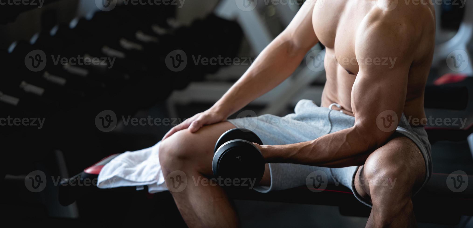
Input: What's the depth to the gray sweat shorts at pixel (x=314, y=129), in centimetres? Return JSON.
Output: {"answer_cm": 171}
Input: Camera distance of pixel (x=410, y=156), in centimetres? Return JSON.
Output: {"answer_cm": 146}
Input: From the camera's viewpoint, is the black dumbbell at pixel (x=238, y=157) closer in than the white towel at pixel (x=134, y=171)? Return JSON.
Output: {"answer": true}
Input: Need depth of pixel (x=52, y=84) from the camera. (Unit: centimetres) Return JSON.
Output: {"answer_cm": 230}
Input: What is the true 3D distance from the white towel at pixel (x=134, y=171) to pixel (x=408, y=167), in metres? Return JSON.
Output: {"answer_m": 0.81}
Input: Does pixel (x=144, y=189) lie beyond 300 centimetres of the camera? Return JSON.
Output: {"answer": false}
